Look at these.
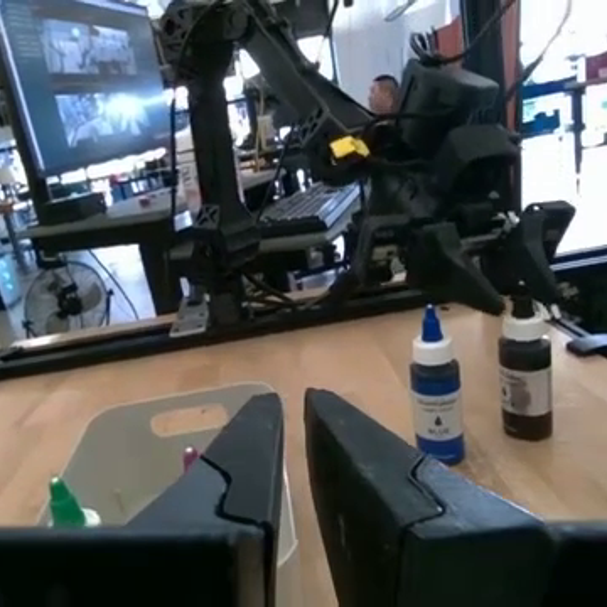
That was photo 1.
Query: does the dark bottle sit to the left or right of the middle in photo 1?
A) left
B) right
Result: B)
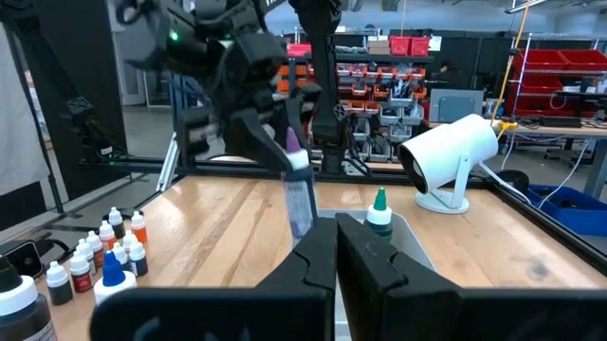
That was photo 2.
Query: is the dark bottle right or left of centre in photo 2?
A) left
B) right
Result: A)
